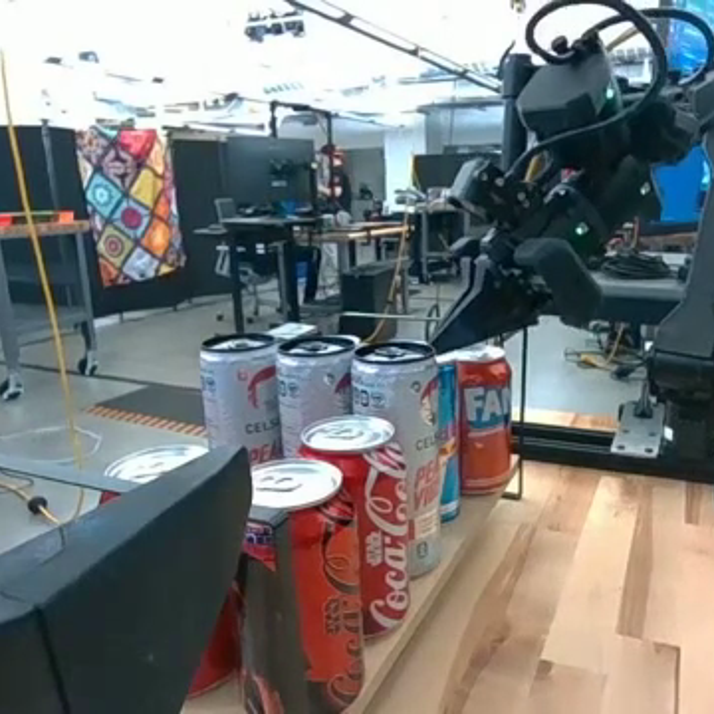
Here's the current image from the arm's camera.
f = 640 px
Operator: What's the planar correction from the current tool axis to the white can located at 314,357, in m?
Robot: left 0.086 m, down 0.086 m
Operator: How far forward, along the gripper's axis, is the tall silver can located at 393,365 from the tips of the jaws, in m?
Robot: approx. 0.283 m
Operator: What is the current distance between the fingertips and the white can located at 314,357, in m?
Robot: approx. 0.327 m
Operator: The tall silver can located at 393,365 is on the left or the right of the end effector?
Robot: left
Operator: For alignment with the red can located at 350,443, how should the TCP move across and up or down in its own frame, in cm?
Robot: left 5.5 cm, down 11.0 cm
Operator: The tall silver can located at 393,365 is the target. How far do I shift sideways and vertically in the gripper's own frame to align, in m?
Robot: left 0.033 m, down 0.084 m
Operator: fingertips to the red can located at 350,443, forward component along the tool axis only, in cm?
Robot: approx. 22.6 cm
